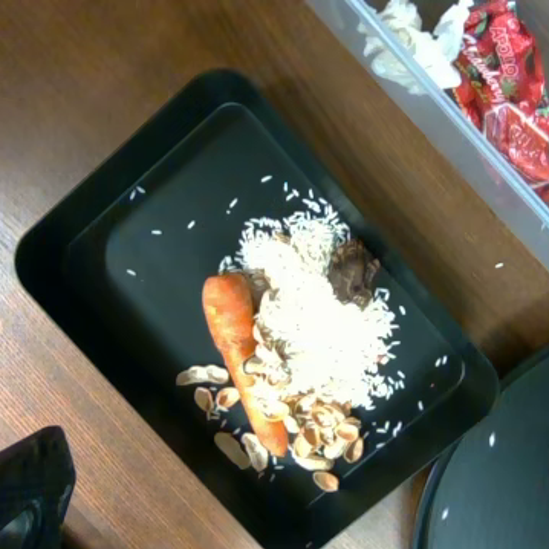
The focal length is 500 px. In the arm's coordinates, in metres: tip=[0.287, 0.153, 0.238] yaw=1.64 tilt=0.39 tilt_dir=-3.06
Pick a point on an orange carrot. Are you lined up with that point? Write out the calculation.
Orange carrot: at (234, 331)
Where the gripper would land: (316, 305)
Error right in the picture ≈ -0.052 m
Error up in the picture ≈ -0.015 m
Picture right, in the arm's axes = (cos(yaw), sin(yaw)) = (cos(1.64), sin(1.64)) = (-0.069, 0.998)
Picture up, in the arm's axes = (-sin(yaw), cos(yaw)) = (-0.998, -0.069)
Move = error right * picture right + error up * picture up = -0.052 * (-0.069, 0.998) + (-0.015) * (-0.998, -0.069) = (0.019, -0.051) m
Goal = tip + move = (0.287, 0.153) + (0.019, -0.051) = (0.306, 0.102) m
Length of the move = sqrt(0.019^2 + (-0.051)^2) = 0.054 m
Lined up (within 0.02 m)? 0.054 >= 0.02, so no
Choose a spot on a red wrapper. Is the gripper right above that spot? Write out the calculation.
Red wrapper: at (508, 84)
Where the gripper would land: (316, 305)
Error right in the picture ≈ 0.120 m
Error up in the picture ≈ 0.142 m
Picture right, in the arm's axes = (cos(yaw), sin(yaw)) = (cos(1.64), sin(1.64)) = (-0.069, 0.998)
Picture up, in the arm's axes = (-sin(yaw), cos(yaw)) = (-0.998, -0.069)
Move = error right * picture right + error up * picture up = 0.120 * (-0.069, 0.998) + 0.142 * (-0.998, -0.069) = (-0.150, 0.110) m
Goal = tip + move = (0.287, 0.153) + (-0.150, 0.110) = (0.137, 0.263) m
Length of the move = sqrt((-0.150)^2 + 0.110^2) = 0.186 m
Lined up (within 0.02 m)? 0.186 >= 0.02, so no
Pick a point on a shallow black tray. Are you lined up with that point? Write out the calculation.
Shallow black tray: at (101, 230)
Where the gripper would land: (316, 305)
Error right in the picture ≈ -0.145 m
Error up in the picture ≈ 0.048 m
Picture right, in the arm's axes = (cos(yaw), sin(yaw)) = (cos(1.64), sin(1.64)) = (-0.069, 0.998)
Picture up, in the arm's axes = (-sin(yaw), cos(yaw)) = (-0.998, -0.069)
Move = error right * picture right + error up * picture up = -0.145 * (-0.069, 0.998) + 0.048 * (-0.998, -0.069) = (-0.038, -0.148) m
Goal = tip + move = (0.287, 0.153) + (-0.038, -0.148) = (0.249, 0.005) m
Length of the move = sqrt((-0.038)^2 + (-0.148)^2) = 0.153 m
Lined up (within 0.02 m)? 0.153 >= 0.02, so no
